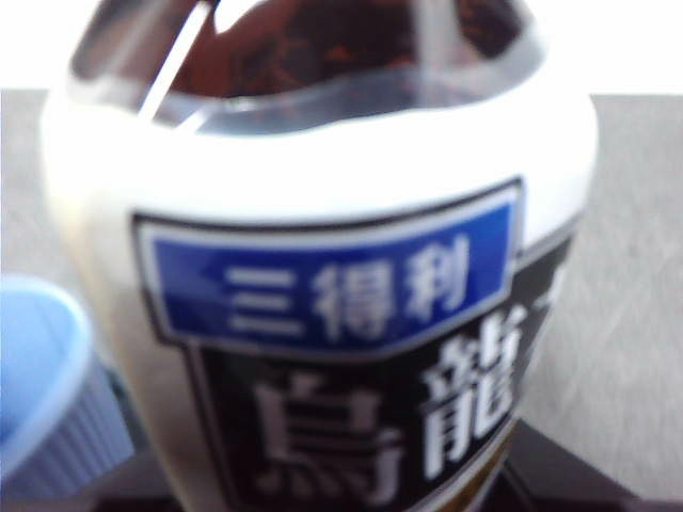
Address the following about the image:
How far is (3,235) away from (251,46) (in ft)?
1.165

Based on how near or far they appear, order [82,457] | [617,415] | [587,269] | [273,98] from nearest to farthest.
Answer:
[273,98]
[82,457]
[617,415]
[587,269]

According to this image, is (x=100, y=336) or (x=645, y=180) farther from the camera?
(x=645, y=180)

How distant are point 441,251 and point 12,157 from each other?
542 mm

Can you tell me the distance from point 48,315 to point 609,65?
21.37 inches

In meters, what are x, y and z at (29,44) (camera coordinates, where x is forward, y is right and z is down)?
(0.552, -0.368, -0.242)

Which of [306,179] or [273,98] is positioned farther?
[273,98]

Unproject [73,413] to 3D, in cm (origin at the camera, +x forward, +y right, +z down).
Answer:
(12.3, -7.0, 4.0)

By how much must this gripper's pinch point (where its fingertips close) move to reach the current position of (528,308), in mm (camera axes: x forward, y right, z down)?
(40, 60, -11)

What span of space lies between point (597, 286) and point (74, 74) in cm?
29.0

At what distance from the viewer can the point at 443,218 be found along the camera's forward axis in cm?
6.6

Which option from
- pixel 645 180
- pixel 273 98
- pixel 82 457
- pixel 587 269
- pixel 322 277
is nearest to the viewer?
pixel 322 277

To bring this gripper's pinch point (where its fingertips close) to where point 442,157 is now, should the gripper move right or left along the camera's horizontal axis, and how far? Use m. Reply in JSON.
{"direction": "right", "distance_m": 0.019}

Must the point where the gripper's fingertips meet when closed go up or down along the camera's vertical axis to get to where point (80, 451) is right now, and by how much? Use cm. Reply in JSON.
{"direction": "down", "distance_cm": 2.2}

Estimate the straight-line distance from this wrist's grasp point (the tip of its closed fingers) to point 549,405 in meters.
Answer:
0.152

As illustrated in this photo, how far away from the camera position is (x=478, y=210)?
0.304ft

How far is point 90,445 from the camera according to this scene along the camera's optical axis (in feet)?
0.432

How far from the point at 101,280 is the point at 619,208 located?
1.254ft

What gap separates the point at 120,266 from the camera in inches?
2.34

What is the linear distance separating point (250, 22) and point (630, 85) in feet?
1.711

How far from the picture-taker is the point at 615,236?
33.6 cm

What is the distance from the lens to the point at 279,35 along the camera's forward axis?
0.111m

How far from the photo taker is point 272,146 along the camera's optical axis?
66 millimetres

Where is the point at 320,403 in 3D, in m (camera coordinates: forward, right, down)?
(0.051, -0.003, 0.016)

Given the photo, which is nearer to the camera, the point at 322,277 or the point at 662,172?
the point at 322,277

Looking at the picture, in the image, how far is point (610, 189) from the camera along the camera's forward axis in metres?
0.384

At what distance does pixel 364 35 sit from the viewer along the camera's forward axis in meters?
0.132
